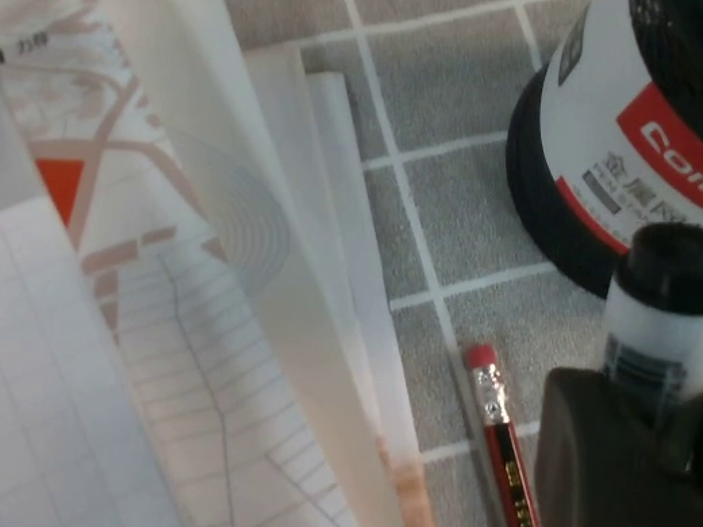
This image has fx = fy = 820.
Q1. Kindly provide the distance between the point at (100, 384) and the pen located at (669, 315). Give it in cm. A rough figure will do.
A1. 10 centimeters

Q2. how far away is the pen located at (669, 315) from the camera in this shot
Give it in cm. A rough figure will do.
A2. 11 centimeters

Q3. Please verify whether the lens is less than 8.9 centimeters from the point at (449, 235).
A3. no

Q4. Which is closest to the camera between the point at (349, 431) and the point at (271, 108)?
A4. the point at (349, 431)

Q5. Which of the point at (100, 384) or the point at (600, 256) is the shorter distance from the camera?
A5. the point at (100, 384)

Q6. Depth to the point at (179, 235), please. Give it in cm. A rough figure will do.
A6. 17 centimeters

